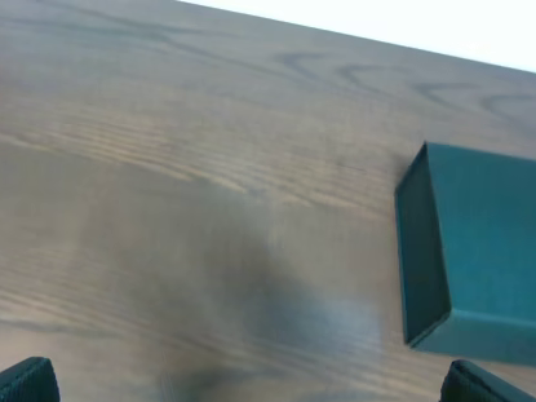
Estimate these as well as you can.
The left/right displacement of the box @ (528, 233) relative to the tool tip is twenty-four centimetres to the right.
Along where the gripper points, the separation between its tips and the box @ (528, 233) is twenty-four centimetres.
